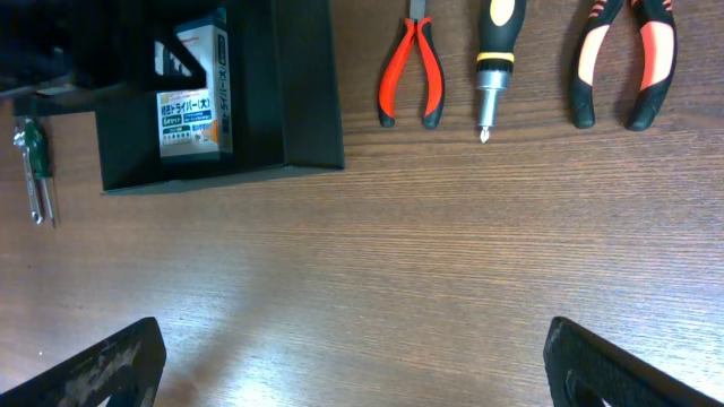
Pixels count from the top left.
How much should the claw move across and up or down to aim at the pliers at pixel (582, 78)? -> I'd say 0.141 m to the right and 0.047 m up.
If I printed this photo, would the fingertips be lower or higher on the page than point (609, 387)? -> In the photo, the fingertips appear higher than point (609, 387).
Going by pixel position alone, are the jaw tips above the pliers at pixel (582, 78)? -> No.
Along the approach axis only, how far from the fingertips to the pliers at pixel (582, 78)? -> Something like 0.173 m.
